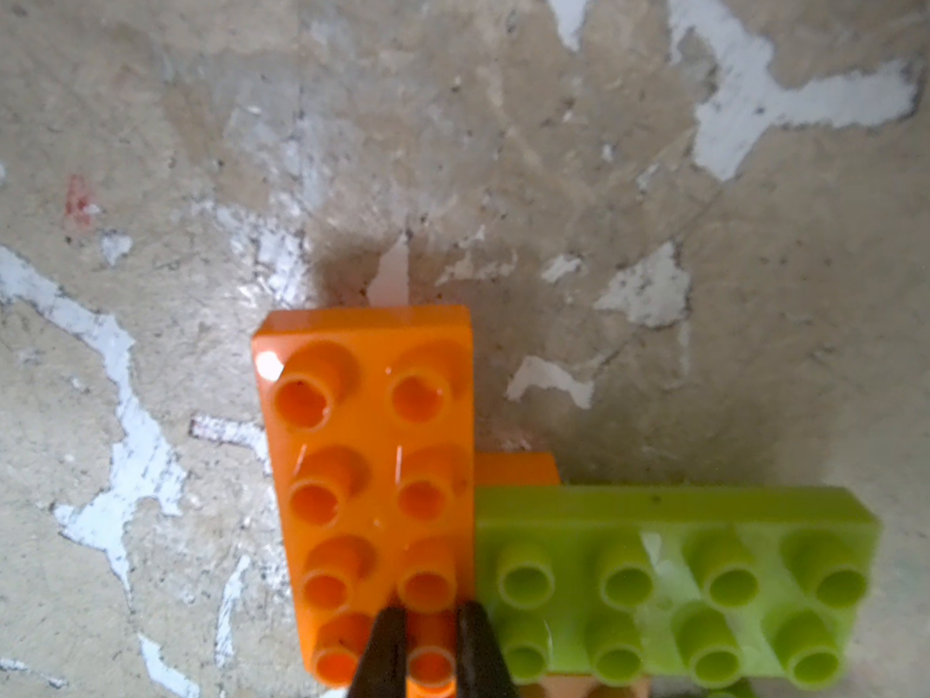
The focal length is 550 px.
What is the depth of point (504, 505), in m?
0.091
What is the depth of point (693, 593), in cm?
9.1
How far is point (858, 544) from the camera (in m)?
0.086
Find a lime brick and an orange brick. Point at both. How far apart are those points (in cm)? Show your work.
Lime brick: pixel (712, 585), depth ≈ 8.8 cm
Orange brick: pixel (361, 374), depth ≈ 7.9 cm
Difference in the image plane ≈ 6.5 cm
Depth difference = 8.8 - 7.9 = 0.9 cm
Total distance = √(difference in the image plane² + depth difference²) = √(6.5² + 0.9²) = 6.6 cm
